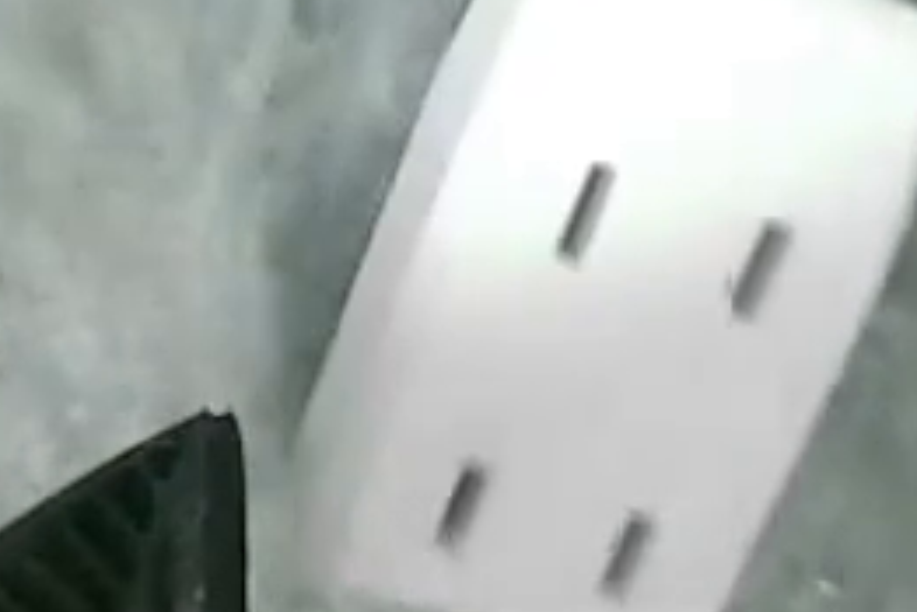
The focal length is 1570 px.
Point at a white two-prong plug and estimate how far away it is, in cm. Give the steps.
Position in the image: (645, 215)
Endpoints: (411, 145), (863, 326)
Apparent size = √((863 − 411)² + (326 − 145)²) = 487 px
Actual size ≈ 3.4 cm
Distance = focal length × actual size ÷ apparent size = 1570 × 3.4 ÷ 487 = 11.0 cm
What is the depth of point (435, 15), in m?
0.12
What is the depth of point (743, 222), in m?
0.10
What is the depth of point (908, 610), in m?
0.14
